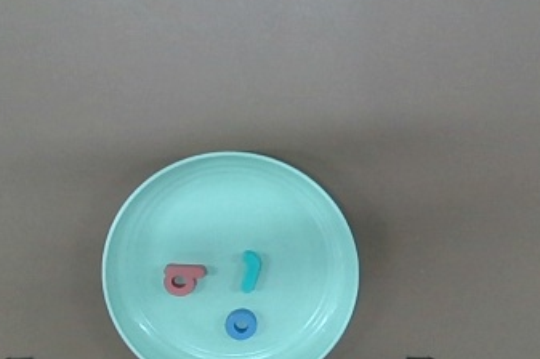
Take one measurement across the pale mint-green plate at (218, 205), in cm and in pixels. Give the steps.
Actual size ~ 19.6 cm
Edges: (103, 274), (358, 274)
Size in the image = 358 - 103 = 255 px
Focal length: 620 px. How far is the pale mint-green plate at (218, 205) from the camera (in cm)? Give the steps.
Distance = focal length * actual size / size in the image = 620 * 19.6 / 255 = 47.7 cm
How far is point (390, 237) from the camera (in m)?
0.498
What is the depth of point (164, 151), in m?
0.487
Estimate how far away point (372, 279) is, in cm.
50.3
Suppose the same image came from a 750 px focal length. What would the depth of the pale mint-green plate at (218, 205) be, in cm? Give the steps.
Distance = focal length * actual size / size in the image = 750 * 19.6 / 255 = 57.6 cm
